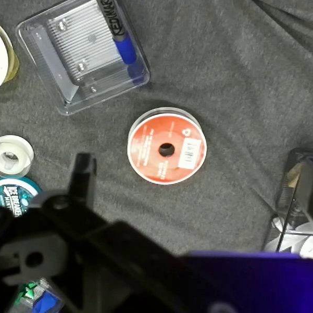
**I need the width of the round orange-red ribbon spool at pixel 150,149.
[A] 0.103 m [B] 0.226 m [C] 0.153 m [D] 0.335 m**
A

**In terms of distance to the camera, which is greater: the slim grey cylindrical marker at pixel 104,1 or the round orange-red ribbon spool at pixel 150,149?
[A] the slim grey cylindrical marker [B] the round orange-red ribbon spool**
B

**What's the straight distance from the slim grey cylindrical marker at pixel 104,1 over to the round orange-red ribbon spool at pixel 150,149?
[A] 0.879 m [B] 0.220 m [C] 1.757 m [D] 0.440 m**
B

